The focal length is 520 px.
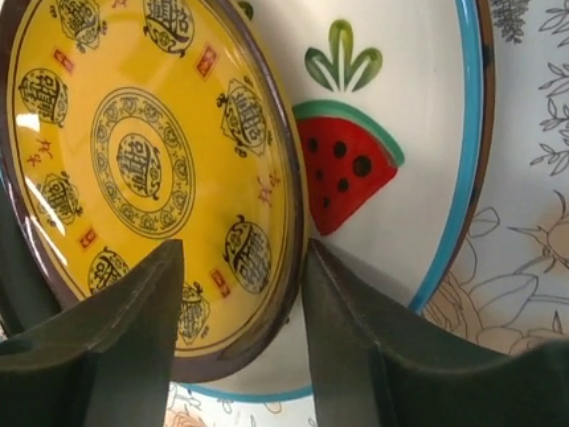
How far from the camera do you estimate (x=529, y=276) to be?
13.9cm

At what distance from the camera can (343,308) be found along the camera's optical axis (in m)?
0.094

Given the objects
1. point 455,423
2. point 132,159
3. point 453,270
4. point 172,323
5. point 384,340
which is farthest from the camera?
point 132,159

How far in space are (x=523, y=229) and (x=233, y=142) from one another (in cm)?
8.0

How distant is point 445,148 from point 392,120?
0.016m

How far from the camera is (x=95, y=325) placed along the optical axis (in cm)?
8.4

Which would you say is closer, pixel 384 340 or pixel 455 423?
pixel 455 423

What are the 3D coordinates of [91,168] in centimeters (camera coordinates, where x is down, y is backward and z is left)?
(-1.7, -19.2, 7.3)

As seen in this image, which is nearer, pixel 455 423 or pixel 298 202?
pixel 455 423

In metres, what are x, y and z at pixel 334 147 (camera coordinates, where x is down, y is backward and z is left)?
(-0.018, -0.139, -0.013)

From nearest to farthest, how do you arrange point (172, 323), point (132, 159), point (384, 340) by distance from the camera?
point (384, 340)
point (172, 323)
point (132, 159)

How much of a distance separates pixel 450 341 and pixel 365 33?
0.076 m

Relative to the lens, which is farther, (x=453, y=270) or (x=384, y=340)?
(x=453, y=270)

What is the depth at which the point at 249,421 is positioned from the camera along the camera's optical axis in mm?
223

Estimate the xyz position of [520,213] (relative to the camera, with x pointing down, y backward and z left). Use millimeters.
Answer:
(0, -135, -59)

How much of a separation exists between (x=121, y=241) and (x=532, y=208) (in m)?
0.139

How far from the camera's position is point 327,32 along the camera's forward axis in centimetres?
13.0

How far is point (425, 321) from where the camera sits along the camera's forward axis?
0.090m

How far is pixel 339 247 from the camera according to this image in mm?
148

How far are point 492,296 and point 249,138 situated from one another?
0.079 meters

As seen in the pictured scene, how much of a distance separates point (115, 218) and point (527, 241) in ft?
0.453

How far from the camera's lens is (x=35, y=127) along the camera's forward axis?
19.8 cm

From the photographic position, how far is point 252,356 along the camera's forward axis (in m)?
0.158
